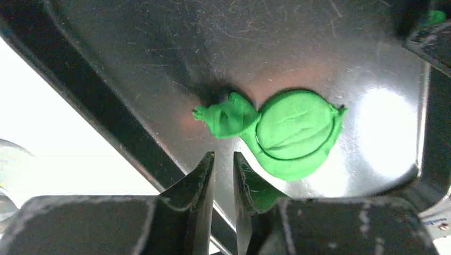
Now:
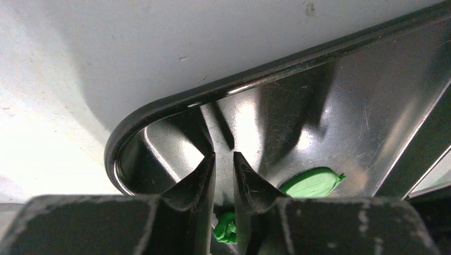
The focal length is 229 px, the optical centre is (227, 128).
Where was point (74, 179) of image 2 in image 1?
[27, 107]
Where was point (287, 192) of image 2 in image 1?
[262, 133]
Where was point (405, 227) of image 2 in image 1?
on the gripper
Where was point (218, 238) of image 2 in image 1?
hidden
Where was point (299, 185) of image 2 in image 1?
[274, 122]
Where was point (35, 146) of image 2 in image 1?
out of view
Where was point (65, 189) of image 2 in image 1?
[25, 120]
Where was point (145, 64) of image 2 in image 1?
out of view
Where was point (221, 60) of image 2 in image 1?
out of view
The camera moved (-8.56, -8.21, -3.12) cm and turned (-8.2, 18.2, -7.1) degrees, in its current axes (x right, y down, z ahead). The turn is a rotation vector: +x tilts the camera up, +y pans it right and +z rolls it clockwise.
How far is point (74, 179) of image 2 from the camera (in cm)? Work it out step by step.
Same point in image 1: (27, 107)
Lens distortion: small
Without the rotation = (27, 107) rotated by (8.2, -18.2, 7.1) degrees = (-165, 10)
Disparity in x = -165 − 74 = -239 px
Pixels from centre = -165 − 227 = -392 px
Depth = (focal length × move right − pixels from centre × move ahead) / disparity = (229 × (-8.56) − (-392) × (-3.12)) / (-239) = (-1960.24 − 1223.04) / (-239) = -3183.28 / (-239) = 13.3 cm
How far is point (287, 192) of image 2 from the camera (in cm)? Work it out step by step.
Same point in image 1: (262, 133)
Lens distortion: small
Without the rotation = (262, 133) rotated by (8.2, -18.2, 7.1) degrees = (190, 100)
Disparity in x = 190 − 287 = -97 px
Pixels from centre = 190 − 227 = -37 px
Depth = (focal length × move right − pixels from centre × move ahead) / disparity = (229 × (-8.56) − (-37) × (-3.12)) / (-97) = (-1960.24 − 115.44) / (-97) = -2075.68 / (-97) = 21.4 cm
